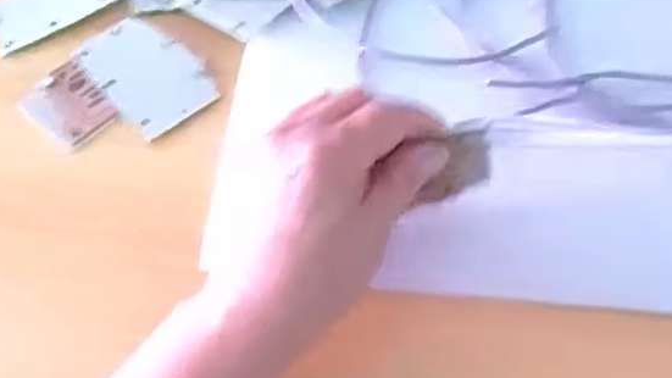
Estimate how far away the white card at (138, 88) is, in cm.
43.6
